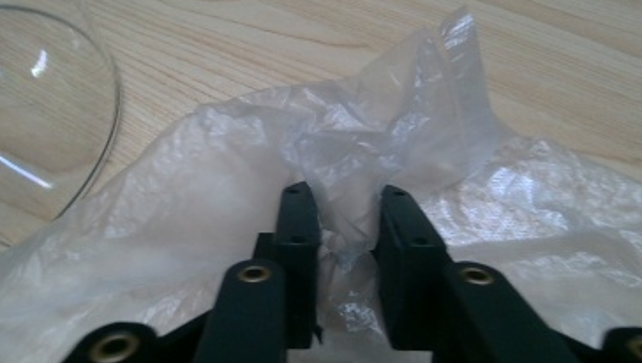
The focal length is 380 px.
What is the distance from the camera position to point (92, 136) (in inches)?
5.13

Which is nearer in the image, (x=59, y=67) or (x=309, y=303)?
(x=309, y=303)

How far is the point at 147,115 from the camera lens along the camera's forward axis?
0.14m

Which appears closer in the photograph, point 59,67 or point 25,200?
point 25,200

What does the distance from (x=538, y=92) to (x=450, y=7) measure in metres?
0.06

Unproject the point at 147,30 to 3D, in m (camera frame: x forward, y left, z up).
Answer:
(0.160, 0.073, 0.064)

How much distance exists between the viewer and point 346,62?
0.15 metres

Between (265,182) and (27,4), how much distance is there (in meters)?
0.15

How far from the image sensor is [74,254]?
0.11 metres

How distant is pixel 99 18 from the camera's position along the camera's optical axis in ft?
0.53

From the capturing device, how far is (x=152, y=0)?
6.70 inches

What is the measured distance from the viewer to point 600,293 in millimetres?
90

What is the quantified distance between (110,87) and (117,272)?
0.08 meters

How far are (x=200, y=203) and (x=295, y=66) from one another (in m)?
0.08

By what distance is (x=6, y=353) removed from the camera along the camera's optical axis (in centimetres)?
9.4

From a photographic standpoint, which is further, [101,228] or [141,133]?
[141,133]

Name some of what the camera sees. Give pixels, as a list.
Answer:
- clear plastic bag (431, 143)

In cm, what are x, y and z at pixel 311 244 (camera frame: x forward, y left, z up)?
(7.3, 0.2, -1.2)
